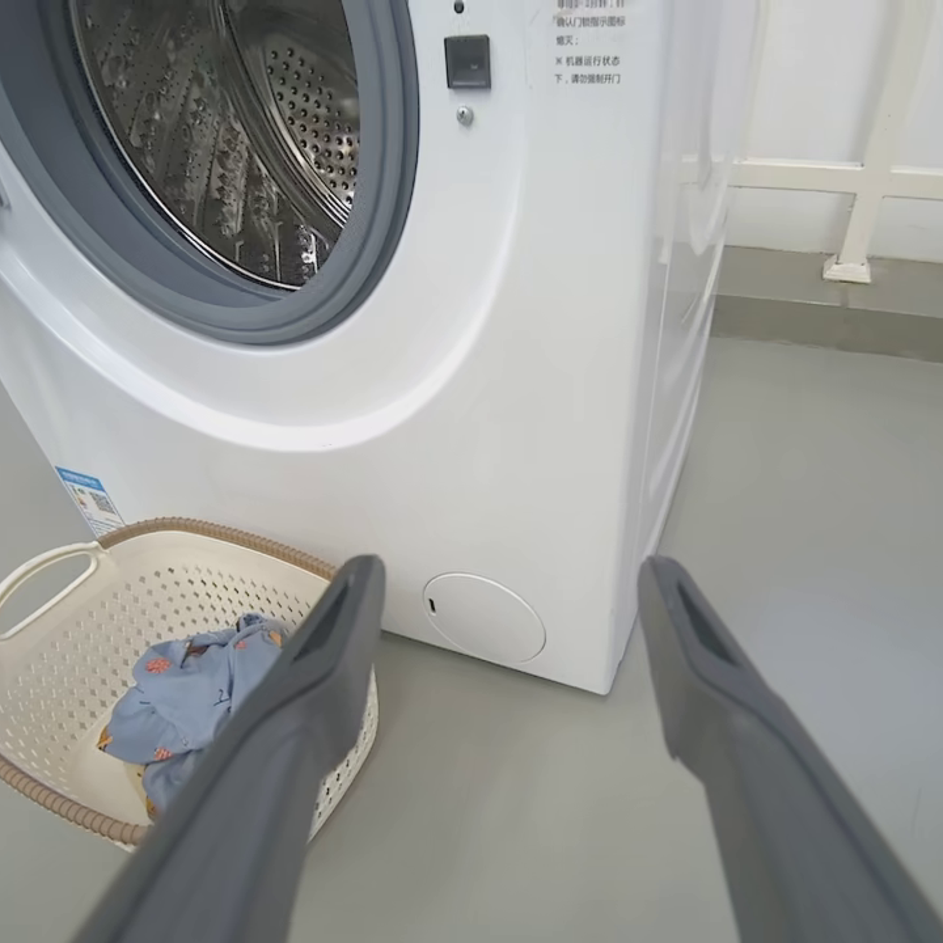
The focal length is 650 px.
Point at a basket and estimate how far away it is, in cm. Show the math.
Location: (34, 683)
Endpoints: (14, 787), (209, 524)
Size in pixels = √((209 − 14)² + (787 − 524)²) = 327 px
Actual size ≈ 22.8 cm
Distance from the camera = focal length × actual size ÷ size in pixels = 650 × 22.8 ÷ 327 = 45.3 cm
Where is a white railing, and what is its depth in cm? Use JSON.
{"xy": [872, 178], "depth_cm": 93.3}
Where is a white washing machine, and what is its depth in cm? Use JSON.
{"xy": [377, 257], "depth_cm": 37.1}
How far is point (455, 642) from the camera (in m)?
0.543
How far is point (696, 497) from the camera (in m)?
0.741
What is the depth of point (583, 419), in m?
0.358
